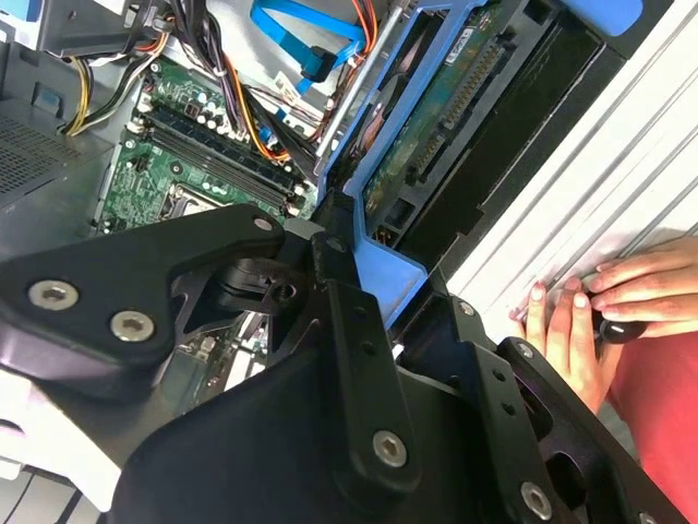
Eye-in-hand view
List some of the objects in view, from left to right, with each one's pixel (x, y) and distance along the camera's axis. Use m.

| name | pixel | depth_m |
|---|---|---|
| green circuit board | [146, 178] | 0.399 |
| green circuit board | [183, 91] | 0.360 |

